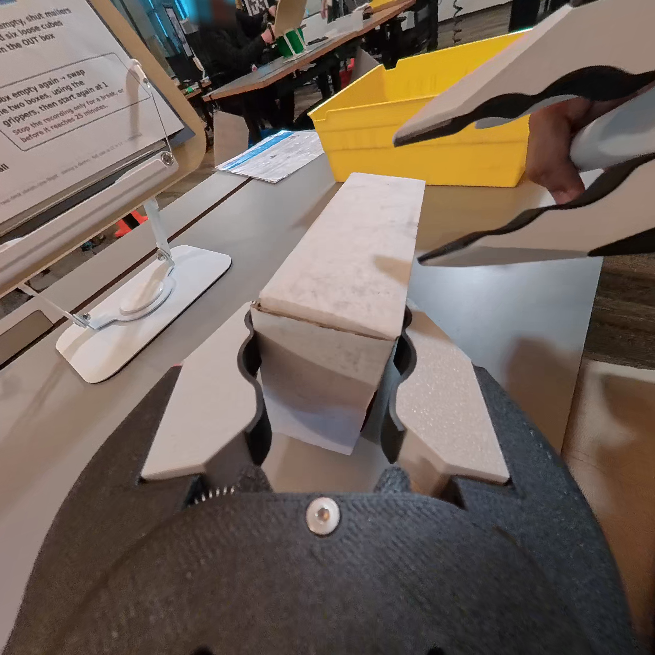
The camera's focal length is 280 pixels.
Between the spot at pixel (483, 88) and the spot at pixel (161, 76), how much farther out is the latter? -> 190 mm
Estimate the distance between the camera and the spot at pixel (34, 258). -> 224 mm
Given the spot at pixel (632, 259) and the spot at pixel (153, 529), return the one farther from the camera. -> The spot at pixel (632, 259)
Camera-to-spot at pixel (135, 414) range? -> 74 mm
From where this photo was taken, how far away is the spot at pixel (260, 172)? -> 600 mm
